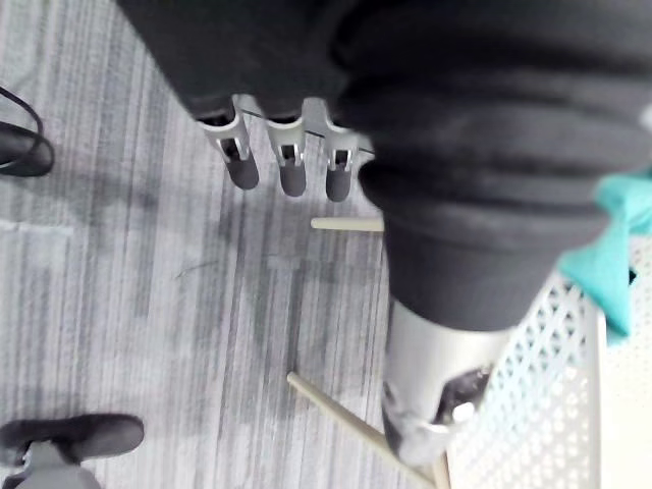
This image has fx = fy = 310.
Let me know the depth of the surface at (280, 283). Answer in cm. ~64.3 centimeters.
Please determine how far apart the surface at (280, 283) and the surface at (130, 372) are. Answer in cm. ~29.5 centimeters.
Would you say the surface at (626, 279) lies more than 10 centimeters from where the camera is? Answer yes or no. Yes.
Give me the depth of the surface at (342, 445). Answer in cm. ~75.3 centimeters.
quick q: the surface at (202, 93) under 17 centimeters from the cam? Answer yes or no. Yes.
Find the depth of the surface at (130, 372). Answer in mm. ~516 millimeters.
